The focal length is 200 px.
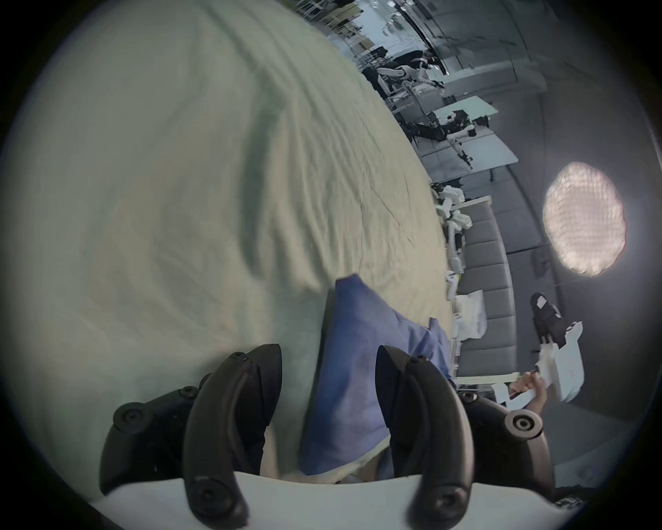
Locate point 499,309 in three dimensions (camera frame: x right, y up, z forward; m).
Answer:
(0.934, -0.243, 0.804)

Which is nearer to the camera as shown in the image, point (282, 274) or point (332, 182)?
point (282, 274)

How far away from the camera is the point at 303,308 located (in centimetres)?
13.4

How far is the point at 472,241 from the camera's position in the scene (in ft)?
3.430

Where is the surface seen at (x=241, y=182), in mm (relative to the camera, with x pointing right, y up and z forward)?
(-56, 52, 106)

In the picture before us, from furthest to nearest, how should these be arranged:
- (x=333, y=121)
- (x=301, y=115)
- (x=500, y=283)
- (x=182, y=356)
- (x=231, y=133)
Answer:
(x=500, y=283), (x=333, y=121), (x=301, y=115), (x=231, y=133), (x=182, y=356)

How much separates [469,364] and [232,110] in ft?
4.121

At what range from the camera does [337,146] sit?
0.681 ft

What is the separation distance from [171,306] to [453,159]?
3611 mm

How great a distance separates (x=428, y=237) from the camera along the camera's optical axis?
53.8 cm

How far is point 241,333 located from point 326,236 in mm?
101

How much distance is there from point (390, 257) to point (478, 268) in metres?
1.068

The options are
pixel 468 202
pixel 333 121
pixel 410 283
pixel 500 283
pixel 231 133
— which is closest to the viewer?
pixel 231 133

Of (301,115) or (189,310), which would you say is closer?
(189,310)

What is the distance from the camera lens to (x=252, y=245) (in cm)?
10.8

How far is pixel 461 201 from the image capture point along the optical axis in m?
0.900

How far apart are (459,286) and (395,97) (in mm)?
3822

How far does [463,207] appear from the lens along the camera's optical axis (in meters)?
1.175

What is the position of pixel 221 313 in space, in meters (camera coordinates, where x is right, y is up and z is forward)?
(-0.056, -0.025, 0.088)

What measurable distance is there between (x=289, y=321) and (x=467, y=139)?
13.215ft

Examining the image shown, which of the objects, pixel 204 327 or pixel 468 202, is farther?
pixel 468 202

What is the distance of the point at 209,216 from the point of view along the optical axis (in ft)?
0.292

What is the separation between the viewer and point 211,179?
0.091 metres
